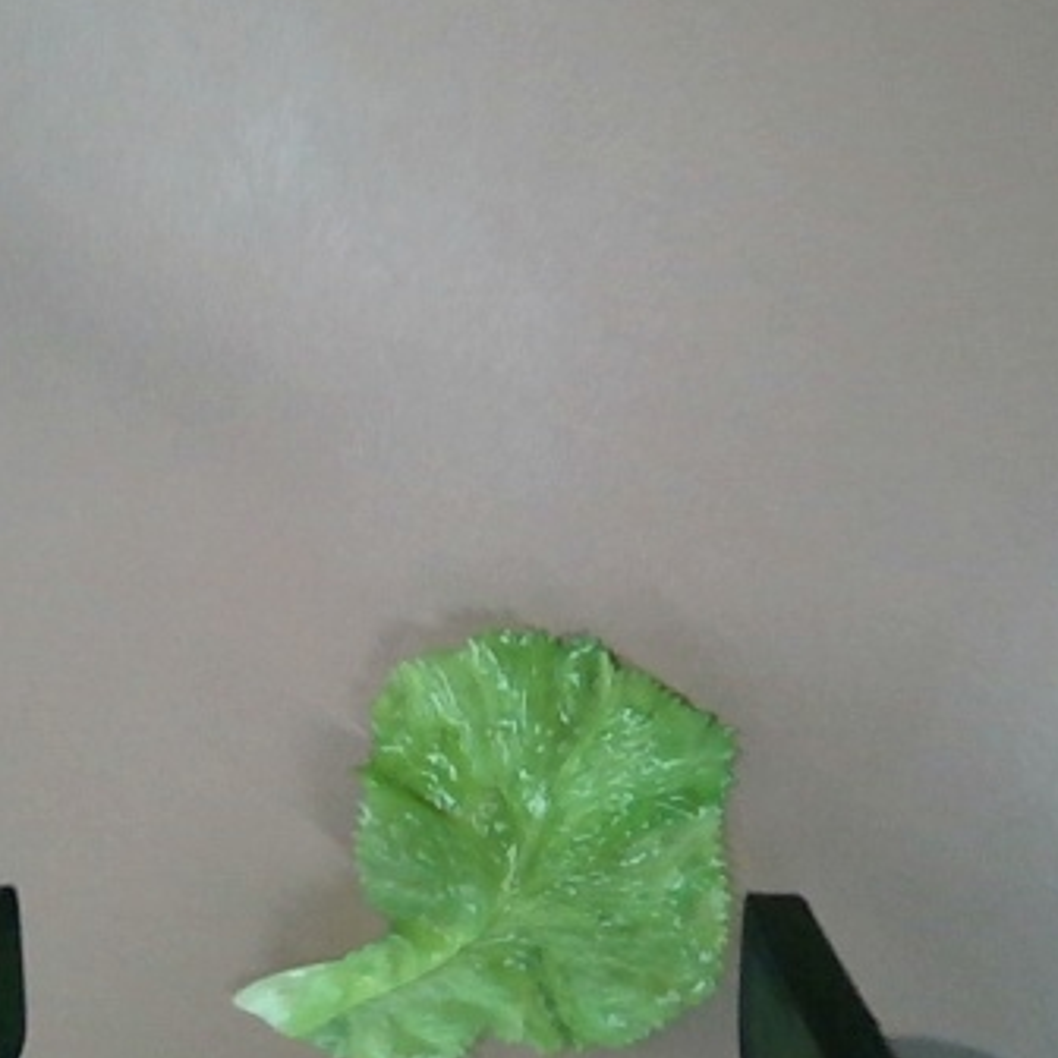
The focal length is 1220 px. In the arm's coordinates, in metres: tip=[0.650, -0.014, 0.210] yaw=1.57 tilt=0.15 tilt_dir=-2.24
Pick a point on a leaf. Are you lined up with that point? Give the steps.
Leaf: at (530, 851)
Spot straight below the gripper: (506, 710)
Error right in the picture: about 0.007 m
Error up in the picture: about -0.042 m
Picture right, in the arm's axes = (cos(yaw), sin(yaw)) = (cos(1.57), sin(1.57)) = (0.001, 1.000)
Picture up, in the arm's axes = (-sin(yaw), cos(yaw)) = (-1.000, 0.001)
Move = error right * picture right + error up * picture up = 0.007 * (0.001, 1.000) + (-0.042) * (-1.000, 0.001) = (0.042, 0.007) m
Goal = tip + move = (0.650, -0.014) + (0.042, 0.007) = (0.692, -0.007) m
Distance to move = sqrt(0.042^2 + 0.007^2) = 0.043 m
Lined up (within 0.02 m)? 0.043 >= 0.02, so no
